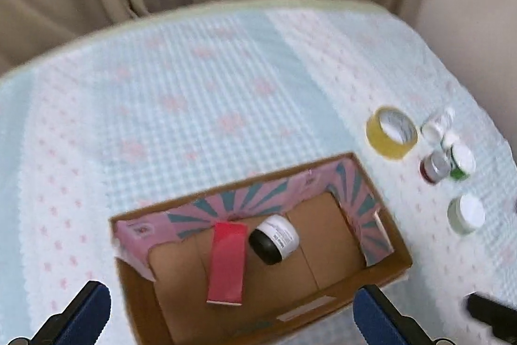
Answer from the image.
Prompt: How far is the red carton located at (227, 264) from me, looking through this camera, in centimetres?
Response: Roughly 32.9cm.

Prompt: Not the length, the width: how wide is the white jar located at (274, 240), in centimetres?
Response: About 5.5cm.

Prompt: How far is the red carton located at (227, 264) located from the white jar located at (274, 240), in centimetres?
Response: Approximately 6.1cm.

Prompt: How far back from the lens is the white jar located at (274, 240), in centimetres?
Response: Its depth is about 33.0cm.

